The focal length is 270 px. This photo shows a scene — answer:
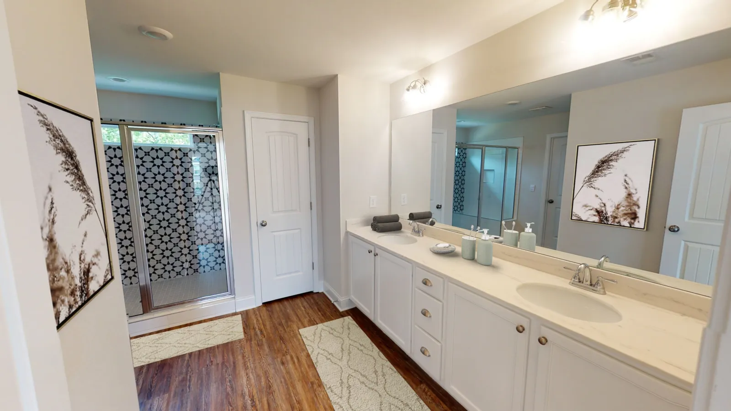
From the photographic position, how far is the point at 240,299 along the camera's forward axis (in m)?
2.80

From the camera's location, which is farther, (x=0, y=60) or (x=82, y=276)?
(x=82, y=276)

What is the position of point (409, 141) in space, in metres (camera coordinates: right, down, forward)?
(0.44, -0.64, 2.69)

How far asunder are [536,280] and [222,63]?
2.79m

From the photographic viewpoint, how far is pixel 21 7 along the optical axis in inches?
27.7

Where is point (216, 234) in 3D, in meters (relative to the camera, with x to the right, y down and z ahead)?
(-1.72, 0.34, 3.11)

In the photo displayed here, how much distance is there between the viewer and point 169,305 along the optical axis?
2605mm

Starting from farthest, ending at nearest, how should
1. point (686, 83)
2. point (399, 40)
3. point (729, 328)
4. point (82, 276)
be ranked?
point (399, 40) > point (686, 83) > point (82, 276) > point (729, 328)

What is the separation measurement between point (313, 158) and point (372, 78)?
1037mm

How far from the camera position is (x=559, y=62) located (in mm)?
1523

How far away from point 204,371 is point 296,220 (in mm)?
1537

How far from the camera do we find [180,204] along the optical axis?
3033 millimetres

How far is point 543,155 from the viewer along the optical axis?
170 cm

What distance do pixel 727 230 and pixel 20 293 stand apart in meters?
0.83

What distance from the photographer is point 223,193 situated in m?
2.65

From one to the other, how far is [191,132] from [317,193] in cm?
136

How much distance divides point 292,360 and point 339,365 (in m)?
0.37

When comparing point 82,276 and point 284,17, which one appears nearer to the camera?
point 82,276

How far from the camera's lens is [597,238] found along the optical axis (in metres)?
1.45

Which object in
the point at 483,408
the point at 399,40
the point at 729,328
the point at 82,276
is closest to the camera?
the point at 729,328

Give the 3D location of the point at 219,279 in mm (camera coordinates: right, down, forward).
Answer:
(-1678, 851, 3078)

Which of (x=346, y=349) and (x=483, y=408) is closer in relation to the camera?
(x=483, y=408)

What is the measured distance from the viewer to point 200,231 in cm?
312
